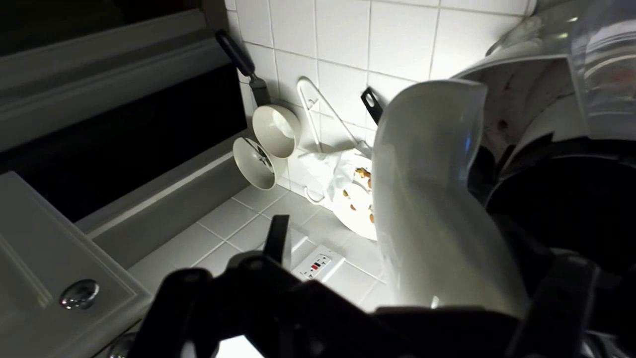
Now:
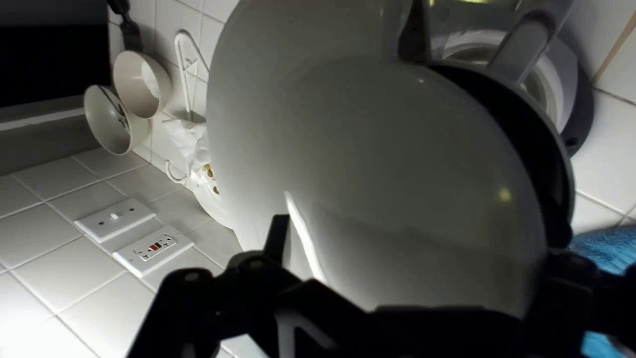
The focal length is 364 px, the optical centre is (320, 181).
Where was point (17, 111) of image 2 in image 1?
[185, 167]
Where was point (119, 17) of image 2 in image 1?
[247, 77]
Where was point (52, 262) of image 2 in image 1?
hidden
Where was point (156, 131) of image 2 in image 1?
[292, 163]
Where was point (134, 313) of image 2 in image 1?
hidden
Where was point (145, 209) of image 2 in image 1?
[298, 233]
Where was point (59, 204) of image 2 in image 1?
[235, 240]
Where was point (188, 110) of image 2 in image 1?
[316, 142]
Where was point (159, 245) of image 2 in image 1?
[318, 265]
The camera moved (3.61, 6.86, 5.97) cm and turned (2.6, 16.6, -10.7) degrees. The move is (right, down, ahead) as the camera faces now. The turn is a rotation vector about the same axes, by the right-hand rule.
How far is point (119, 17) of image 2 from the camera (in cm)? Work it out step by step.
Match in image 1: (247, 77)
Lens distortion: small
Corrected for the turn = (247, 77) rotated by (-2.6, -16.6, 10.7) degrees = (152, 62)
Parallax in y = 62 - 17 = 45 px
Pixels from centre = 62 - 181 = -119 px
Depth = (focal length * move down - pixels from centre * move ahead) / parallax = (364 * 6.86 - (-119) * 5.97) / 45 = (2497.04 - (-710.43)) / 45 = 3207.47 / 45 = 71.3 cm
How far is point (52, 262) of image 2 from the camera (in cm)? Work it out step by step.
Match in image 1: hidden, so can't triangulate
Estimated depth: about 57.2 cm
